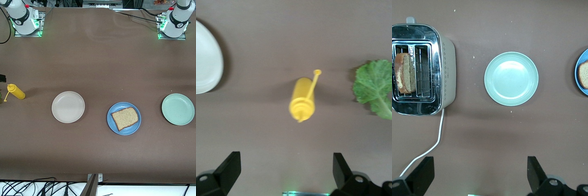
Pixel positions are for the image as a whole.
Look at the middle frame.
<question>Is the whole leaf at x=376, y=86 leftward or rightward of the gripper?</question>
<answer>Right</answer>
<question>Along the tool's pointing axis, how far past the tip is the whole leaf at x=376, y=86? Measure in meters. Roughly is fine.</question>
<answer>~0.24 meters</answer>
